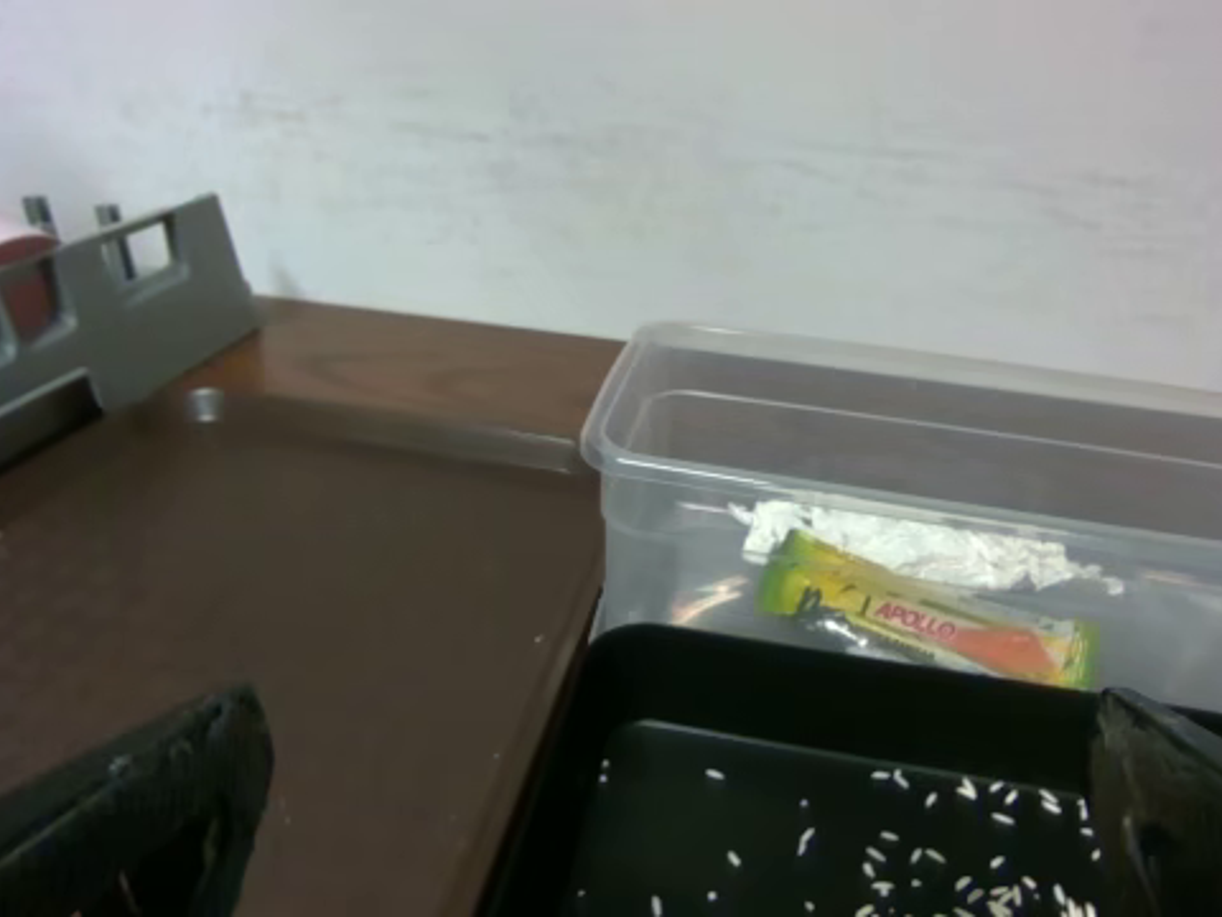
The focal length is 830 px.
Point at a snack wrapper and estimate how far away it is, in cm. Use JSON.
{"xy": [935, 625], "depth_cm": 30.8}
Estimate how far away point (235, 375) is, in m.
0.54
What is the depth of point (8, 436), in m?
0.42
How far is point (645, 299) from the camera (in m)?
0.60
